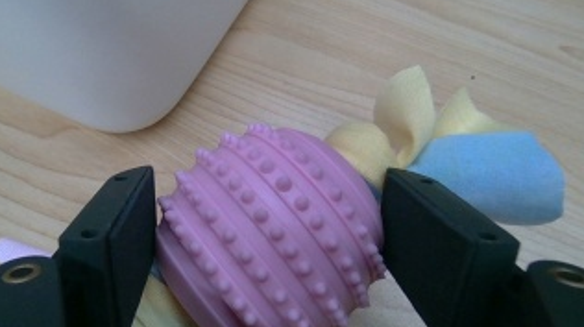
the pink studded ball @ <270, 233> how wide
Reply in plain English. Probably around 5 centimeters.
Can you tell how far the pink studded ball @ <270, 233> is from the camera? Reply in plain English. That's 8 centimeters.
